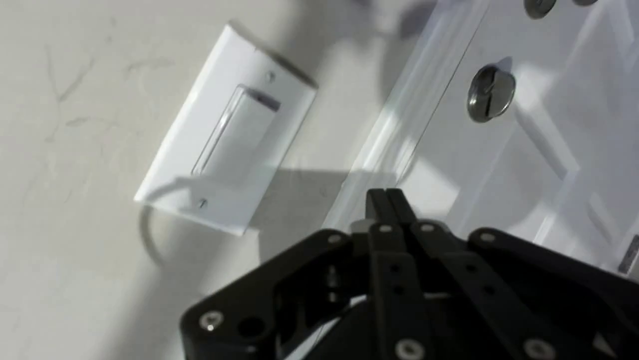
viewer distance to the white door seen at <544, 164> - 54.1 cm
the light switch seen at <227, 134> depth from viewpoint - 23.9 cm
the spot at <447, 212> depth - 43.3 cm
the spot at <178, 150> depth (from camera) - 22.7 cm
